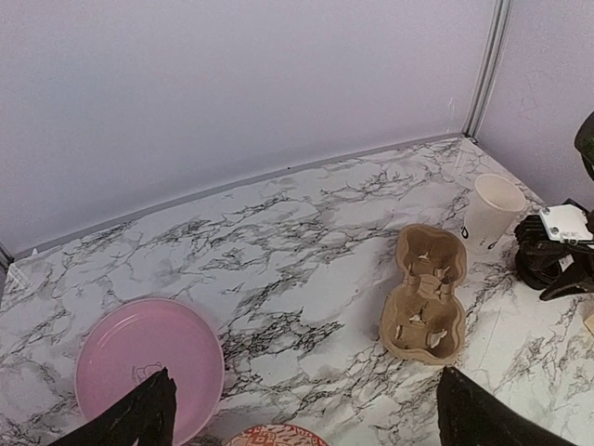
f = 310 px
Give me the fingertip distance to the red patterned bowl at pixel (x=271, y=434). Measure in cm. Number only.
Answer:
21.5
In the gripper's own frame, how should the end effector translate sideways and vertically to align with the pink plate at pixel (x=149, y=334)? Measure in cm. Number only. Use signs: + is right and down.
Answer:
(-19.9, 18.5)
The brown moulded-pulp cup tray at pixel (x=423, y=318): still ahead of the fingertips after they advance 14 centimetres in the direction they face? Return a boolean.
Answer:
true
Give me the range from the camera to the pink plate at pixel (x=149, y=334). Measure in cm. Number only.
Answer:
35.7
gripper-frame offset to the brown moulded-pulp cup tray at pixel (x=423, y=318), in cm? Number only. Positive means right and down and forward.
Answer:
(15.7, 17.7, 23.6)
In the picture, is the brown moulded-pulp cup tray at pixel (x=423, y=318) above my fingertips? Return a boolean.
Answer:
true
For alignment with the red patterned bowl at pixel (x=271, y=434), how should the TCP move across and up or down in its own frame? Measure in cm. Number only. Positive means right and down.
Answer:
(-3.1, 19.4)
